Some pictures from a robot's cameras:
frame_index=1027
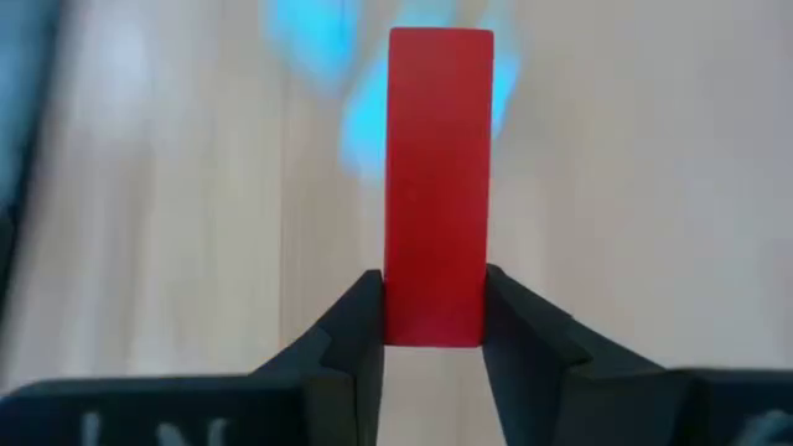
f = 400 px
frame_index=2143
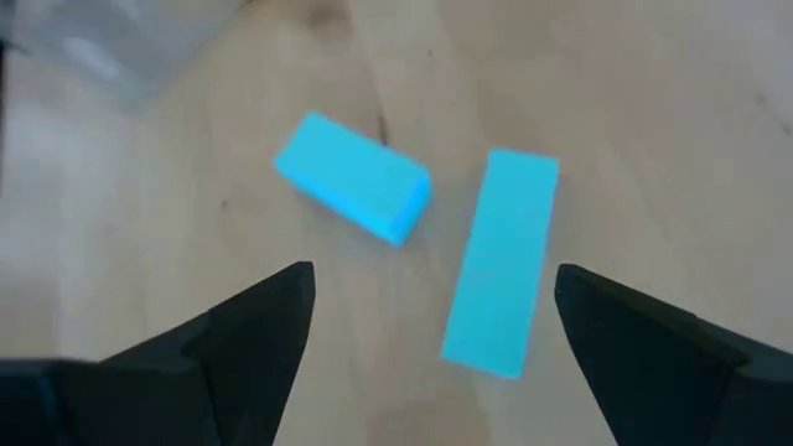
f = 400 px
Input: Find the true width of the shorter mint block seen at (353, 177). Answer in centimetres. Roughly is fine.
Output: 4 cm
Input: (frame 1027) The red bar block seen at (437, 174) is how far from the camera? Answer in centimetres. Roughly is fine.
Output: 10 cm
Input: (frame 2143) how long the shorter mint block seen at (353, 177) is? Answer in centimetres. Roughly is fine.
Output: 7 cm
